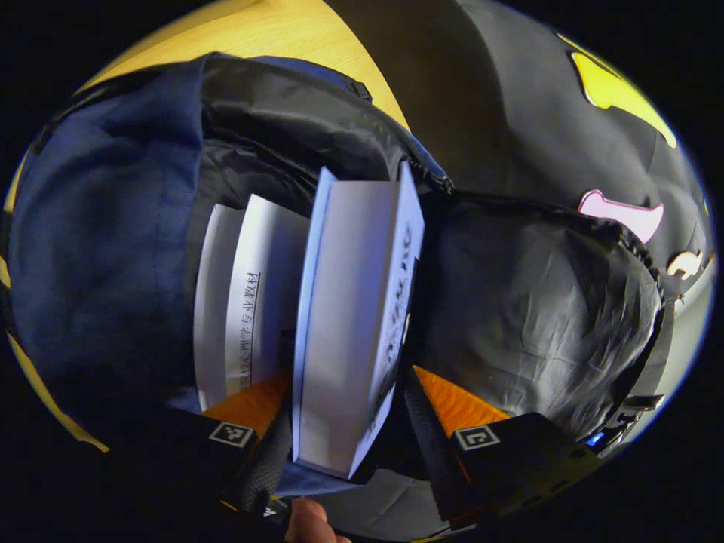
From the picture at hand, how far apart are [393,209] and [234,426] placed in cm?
9.5

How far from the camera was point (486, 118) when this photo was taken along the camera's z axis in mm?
281

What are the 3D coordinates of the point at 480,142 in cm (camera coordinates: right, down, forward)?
(21.6, -27.2, 34.0)

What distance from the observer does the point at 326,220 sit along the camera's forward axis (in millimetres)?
79

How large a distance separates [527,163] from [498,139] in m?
0.08

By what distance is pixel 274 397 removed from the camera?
0.09 metres

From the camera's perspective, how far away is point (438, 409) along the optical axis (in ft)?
0.26

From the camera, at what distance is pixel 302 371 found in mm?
79

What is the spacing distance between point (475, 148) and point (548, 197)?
0.19 meters

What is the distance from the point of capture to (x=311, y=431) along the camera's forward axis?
7.6 centimetres

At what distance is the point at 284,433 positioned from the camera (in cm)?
6.8

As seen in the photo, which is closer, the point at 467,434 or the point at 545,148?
the point at 467,434

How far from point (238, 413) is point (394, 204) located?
10.2 cm

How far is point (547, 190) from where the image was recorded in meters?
0.35

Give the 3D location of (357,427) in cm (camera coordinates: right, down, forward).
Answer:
(-0.2, 6.8, 7.3)

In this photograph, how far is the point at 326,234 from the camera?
0.08 m

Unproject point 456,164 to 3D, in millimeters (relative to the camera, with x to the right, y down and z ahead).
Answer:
(187, -242, 405)

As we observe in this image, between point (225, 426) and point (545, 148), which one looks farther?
point (545, 148)

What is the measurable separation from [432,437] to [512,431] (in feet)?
0.10

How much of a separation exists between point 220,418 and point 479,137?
0.51 meters
